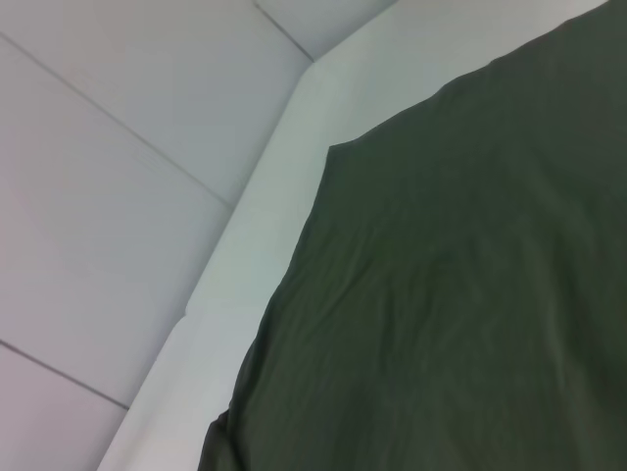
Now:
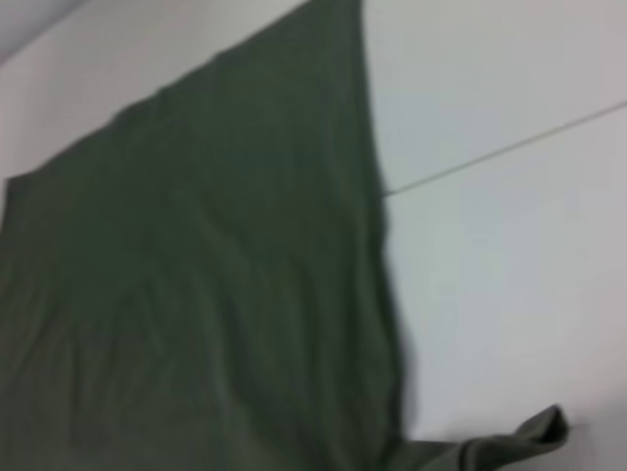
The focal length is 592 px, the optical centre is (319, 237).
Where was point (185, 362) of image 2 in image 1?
[513, 319]
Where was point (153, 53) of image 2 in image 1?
[487, 28]
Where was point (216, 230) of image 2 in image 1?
[555, 193]
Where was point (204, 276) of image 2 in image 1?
[538, 238]
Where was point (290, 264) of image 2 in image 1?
out of view
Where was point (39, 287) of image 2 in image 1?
[358, 239]
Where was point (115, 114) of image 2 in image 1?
[441, 87]
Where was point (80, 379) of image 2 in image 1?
[396, 321]
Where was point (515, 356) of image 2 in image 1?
out of view
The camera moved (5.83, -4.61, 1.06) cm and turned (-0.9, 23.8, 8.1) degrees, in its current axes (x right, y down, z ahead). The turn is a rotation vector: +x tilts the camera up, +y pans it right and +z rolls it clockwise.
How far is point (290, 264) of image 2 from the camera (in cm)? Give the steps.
Same point in image 1: out of view, so can't triangulate
Depth by eye ≈ 41.6 cm
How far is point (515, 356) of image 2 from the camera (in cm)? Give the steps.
Same point in image 1: out of view, so can't triangulate
Depth by eye ≈ 29.6 cm
